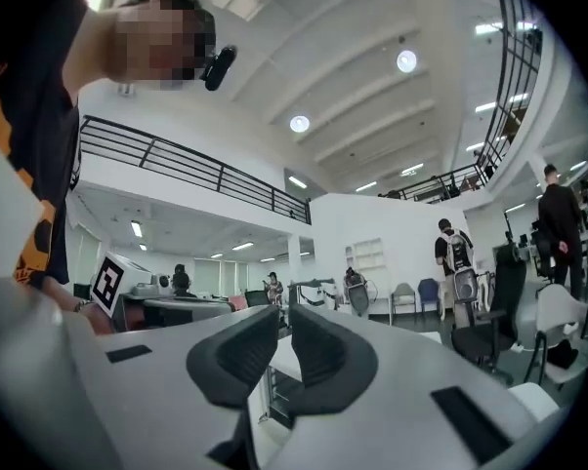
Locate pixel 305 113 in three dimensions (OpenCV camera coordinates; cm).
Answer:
(35.6, -354.9, 355.0)

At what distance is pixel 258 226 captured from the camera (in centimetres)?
309.3

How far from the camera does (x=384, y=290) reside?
278.1 cm

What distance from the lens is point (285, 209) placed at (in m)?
3.958

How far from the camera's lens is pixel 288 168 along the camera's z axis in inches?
166.95

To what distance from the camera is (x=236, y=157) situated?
9.934ft

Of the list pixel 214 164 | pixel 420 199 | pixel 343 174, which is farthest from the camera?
pixel 343 174

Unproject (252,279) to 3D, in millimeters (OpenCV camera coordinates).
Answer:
(-1744, 1887, 5941)

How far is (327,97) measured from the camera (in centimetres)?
305.2

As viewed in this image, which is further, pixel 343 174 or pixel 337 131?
pixel 343 174

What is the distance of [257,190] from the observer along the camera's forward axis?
3348mm

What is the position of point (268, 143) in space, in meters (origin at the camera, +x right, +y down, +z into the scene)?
(-0.730, -2.626, 3.769)

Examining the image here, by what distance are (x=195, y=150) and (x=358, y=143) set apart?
191.12 inches

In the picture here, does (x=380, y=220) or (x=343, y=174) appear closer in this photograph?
(x=380, y=220)

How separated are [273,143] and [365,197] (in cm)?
302.7

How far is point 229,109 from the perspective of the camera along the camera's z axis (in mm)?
2920

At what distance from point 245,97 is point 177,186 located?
3.290m

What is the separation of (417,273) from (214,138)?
517.1cm

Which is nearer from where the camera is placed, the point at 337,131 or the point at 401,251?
the point at 401,251

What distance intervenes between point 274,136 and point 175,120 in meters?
2.797

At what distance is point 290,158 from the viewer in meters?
4.349

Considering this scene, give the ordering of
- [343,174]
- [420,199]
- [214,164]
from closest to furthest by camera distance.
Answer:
1. [214,164]
2. [420,199]
3. [343,174]

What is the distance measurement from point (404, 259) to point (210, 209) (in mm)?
3905
